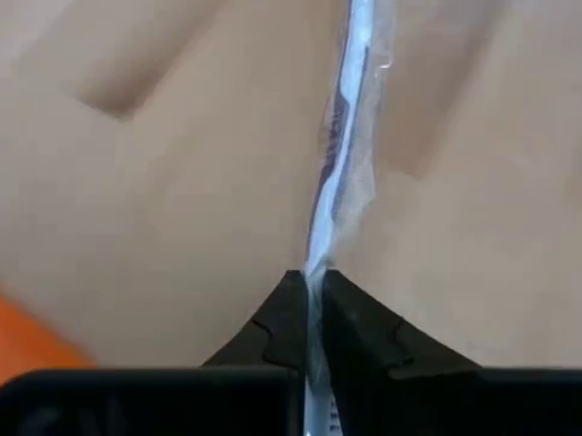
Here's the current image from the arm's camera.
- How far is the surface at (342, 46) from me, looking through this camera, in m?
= 0.146
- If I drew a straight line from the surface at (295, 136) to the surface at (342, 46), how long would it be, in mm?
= 43
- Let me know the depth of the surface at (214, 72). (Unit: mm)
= 136
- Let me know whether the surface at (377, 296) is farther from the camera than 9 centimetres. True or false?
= true
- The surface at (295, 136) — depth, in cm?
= 13.1
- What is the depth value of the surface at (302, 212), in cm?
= 12.2
